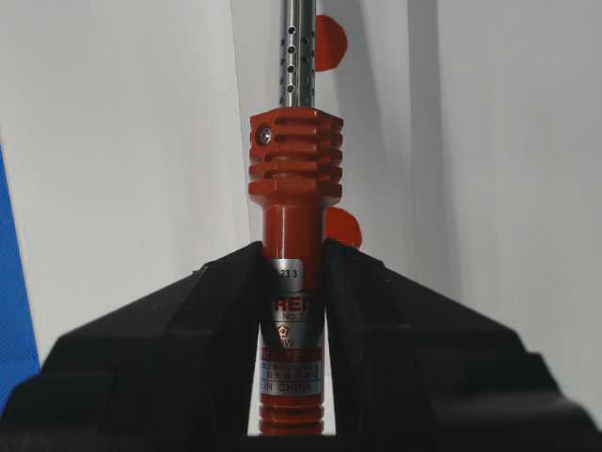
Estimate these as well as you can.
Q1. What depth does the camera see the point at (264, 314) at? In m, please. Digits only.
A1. 0.152

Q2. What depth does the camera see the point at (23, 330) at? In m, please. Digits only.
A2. 0.240

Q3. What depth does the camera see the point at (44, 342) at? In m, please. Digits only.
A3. 0.234

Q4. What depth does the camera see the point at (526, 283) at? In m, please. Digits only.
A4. 0.232

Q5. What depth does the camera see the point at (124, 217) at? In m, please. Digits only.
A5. 0.227

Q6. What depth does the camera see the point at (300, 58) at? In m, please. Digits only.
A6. 0.156

